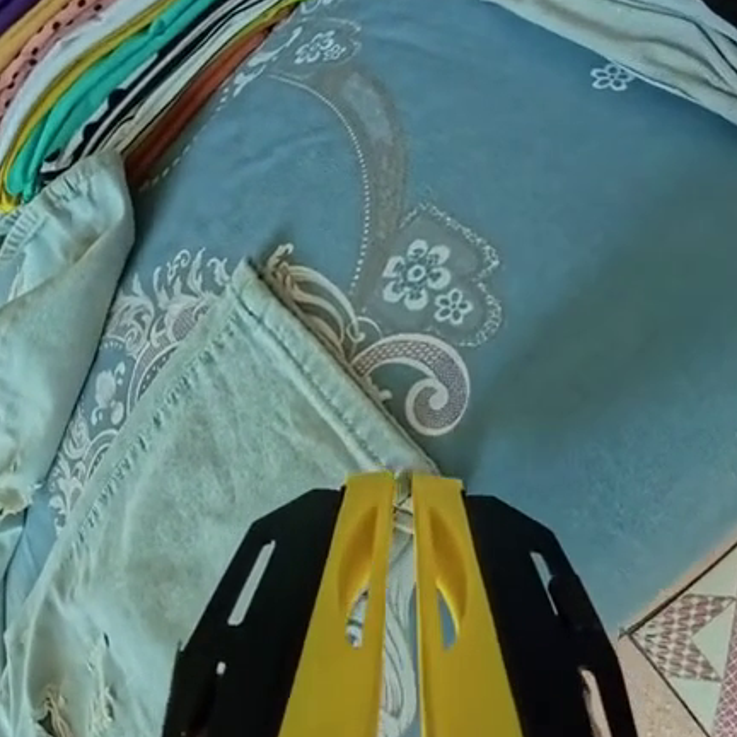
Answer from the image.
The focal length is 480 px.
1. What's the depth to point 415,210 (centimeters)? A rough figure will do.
Approximately 26 cm
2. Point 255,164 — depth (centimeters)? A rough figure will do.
Approximately 34 cm
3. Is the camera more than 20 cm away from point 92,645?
Yes
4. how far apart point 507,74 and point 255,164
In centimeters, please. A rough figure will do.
Approximately 18 cm
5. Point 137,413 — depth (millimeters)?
Approximately 332 mm
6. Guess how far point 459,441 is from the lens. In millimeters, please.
Approximately 205 mm
